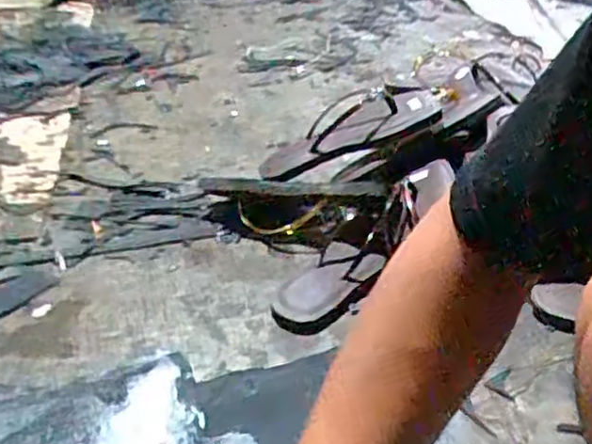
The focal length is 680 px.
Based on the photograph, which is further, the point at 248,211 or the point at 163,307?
the point at 248,211

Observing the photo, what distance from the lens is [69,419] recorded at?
23.60 inches

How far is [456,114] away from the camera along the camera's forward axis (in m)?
0.86

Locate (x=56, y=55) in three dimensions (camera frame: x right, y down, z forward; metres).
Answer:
(-0.478, -0.335, 1.438)

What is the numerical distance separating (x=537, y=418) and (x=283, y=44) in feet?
3.32

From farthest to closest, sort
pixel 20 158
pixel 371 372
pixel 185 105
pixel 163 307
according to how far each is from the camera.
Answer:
pixel 185 105 → pixel 20 158 → pixel 163 307 → pixel 371 372

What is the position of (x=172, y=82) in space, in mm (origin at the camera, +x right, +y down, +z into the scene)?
(-227, -260, 1303)

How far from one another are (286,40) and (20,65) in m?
0.52

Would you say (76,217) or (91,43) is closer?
(76,217)

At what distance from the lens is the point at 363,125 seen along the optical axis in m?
0.84

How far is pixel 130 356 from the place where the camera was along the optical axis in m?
0.68

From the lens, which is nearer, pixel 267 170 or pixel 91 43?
pixel 267 170

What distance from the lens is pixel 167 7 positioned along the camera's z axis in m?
1.70

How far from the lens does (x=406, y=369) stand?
1.113 ft

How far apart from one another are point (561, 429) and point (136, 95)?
0.95 metres

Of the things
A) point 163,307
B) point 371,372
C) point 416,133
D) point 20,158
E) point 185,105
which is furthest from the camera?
point 185,105

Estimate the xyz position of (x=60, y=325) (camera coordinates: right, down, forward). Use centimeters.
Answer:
(-24.2, 10.8, 74.0)

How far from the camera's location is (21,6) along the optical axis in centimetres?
182.1

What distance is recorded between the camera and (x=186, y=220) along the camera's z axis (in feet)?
2.93

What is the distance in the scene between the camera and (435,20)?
4.869 feet

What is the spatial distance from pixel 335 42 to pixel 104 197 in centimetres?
64.6

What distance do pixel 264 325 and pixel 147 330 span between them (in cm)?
12.0

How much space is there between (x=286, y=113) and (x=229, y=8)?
59.1 centimetres
